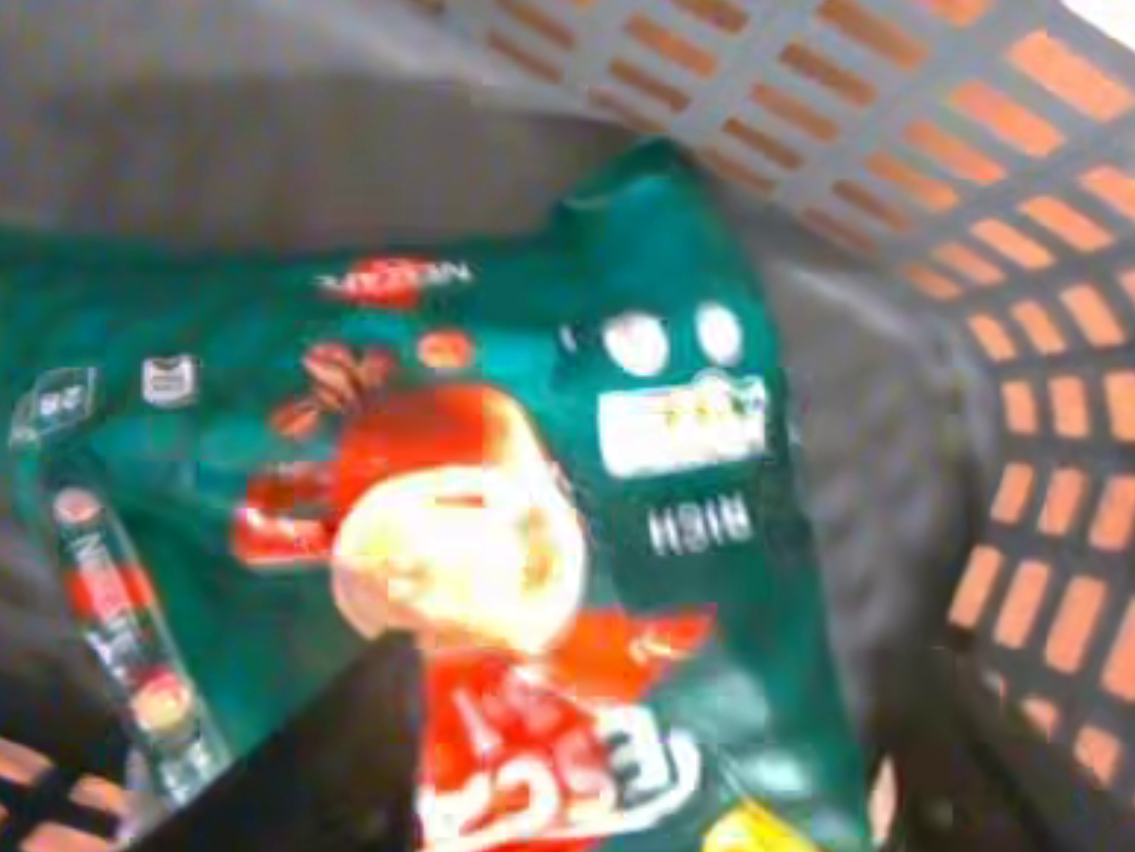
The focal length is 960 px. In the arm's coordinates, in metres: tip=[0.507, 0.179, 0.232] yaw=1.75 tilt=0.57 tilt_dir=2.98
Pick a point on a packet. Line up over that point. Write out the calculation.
Packet: pixel (439, 480)
Going straight down, the gripper lands at: (555, 549)
Gap right in the image ≈ -0.023 m
Gap up in the image ≈ 0.014 m
Image right, in the arm's axes = (cos(yaw), sin(yaw)) = (cos(1.75), sin(1.75)) = (-0.178, 0.984)
Image up, in the arm's axes = (-sin(yaw), cos(yaw)) = (-0.984, -0.178)
Move = gap right * image right + gap up * image up = -0.023 * (-0.178, 0.984) + 0.014 * (-0.984, -0.178) = (-0.010, -0.025) m
Target = tip + move = (0.507, 0.179) + (-0.010, -0.025) = (0.497, 0.154) m
Distance to move = sqrt((-0.010)^2 + (-0.025)^2) = 0.027 m
Lined up before moving (within 0.02 m)? 0.027 >= 0.02, so no
